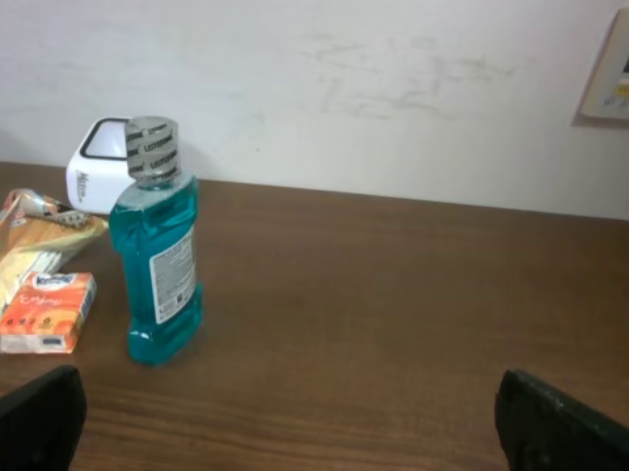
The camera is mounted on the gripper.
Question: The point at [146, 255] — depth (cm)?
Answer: 26.5 centimetres

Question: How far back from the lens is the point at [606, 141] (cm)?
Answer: 58.6 centimetres

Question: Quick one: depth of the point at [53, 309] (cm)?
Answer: 31.1 centimetres

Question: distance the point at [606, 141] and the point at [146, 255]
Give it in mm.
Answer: 605 millimetres

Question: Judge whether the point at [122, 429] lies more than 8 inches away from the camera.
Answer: yep

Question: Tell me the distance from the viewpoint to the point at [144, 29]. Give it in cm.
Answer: 53.4 centimetres

